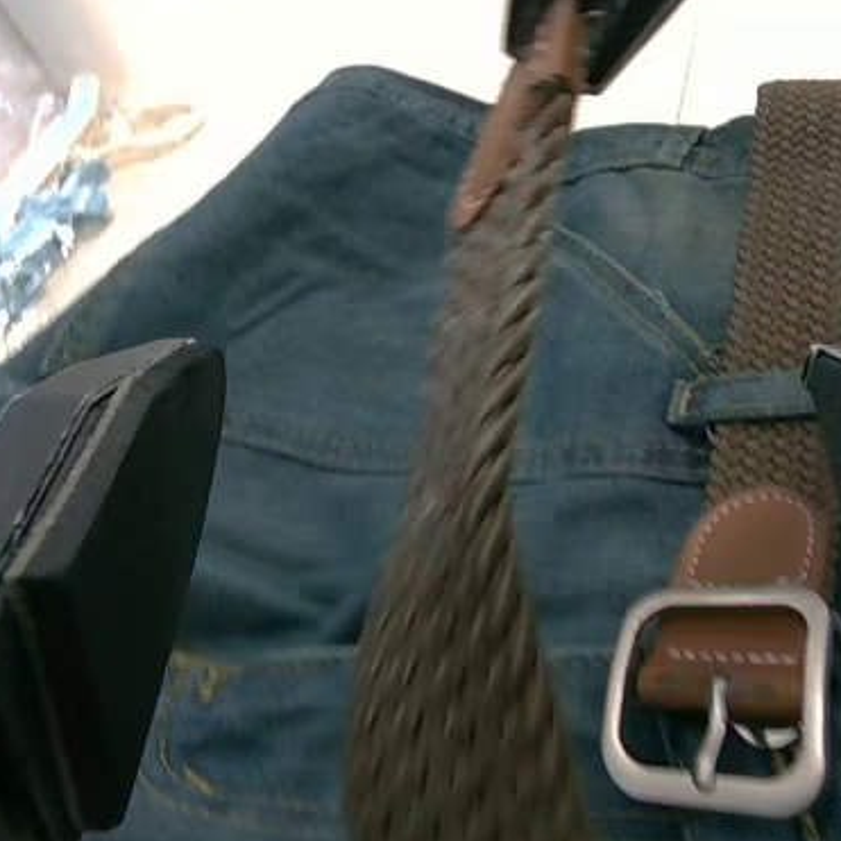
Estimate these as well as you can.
[request] Width across the silver buckle, please.
(a) 20 mm (b) 13 mm (c) 44 mm (d) 29 mm
[reply] (c) 44 mm
[request] How far is the silver buckle from where the picture was taken?
(a) 153 mm (b) 94 mm
[reply] (a) 153 mm
[request] How far do you reckon the denim shorts located at x=304, y=261 is from the belt located at x=461, y=783?
(a) 139 mm (b) 261 mm
[reply] (b) 261 mm
